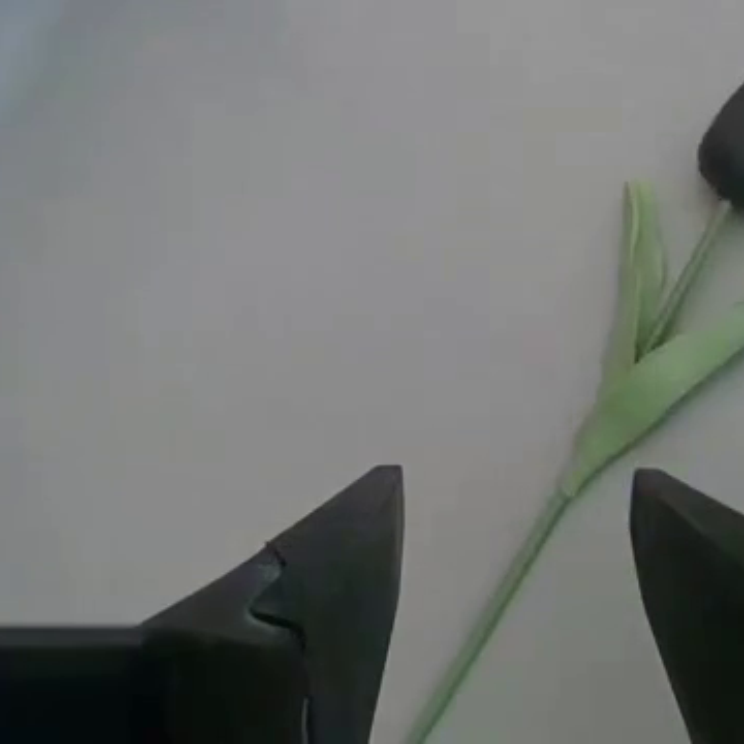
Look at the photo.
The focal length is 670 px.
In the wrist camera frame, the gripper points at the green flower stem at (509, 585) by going down.
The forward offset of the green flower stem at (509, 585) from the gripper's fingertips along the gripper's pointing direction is 0.092 m.
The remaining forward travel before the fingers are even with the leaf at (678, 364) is 0.098 m.
